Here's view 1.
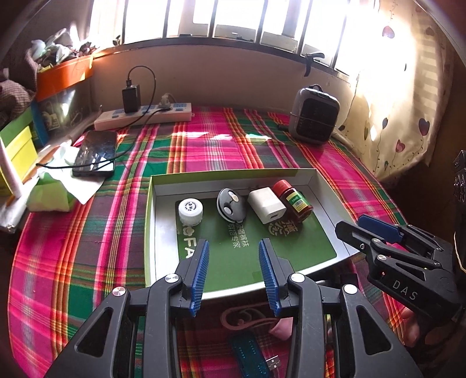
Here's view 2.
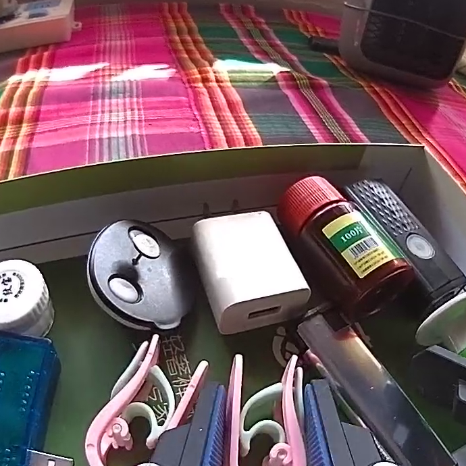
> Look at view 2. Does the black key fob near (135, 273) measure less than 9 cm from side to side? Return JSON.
{"value": true}
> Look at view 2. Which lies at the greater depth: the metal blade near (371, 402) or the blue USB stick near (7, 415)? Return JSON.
{"value": "metal blade"}
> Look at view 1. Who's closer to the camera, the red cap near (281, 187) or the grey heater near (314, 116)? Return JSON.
{"value": "red cap"}
